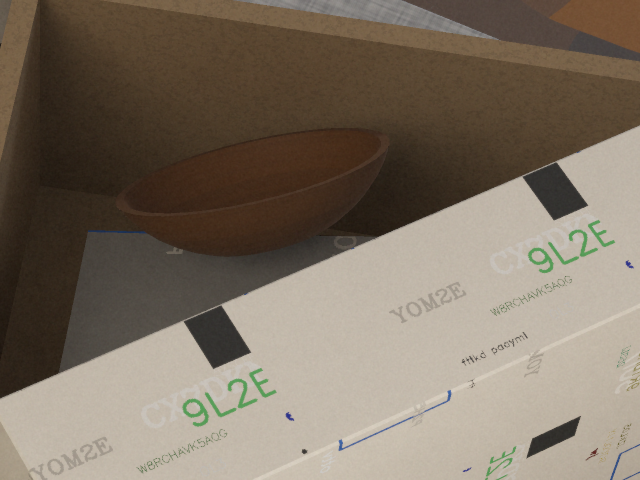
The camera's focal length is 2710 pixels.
the bowl at pixel [253, 182] z-depth (m): 0.968
measured depth of the spot at pixel [167, 345] (m): 0.757
farther from camera (the spot at pixel [30, 11] vs the spot at pixel [630, 243]): spot at pixel [30, 11]
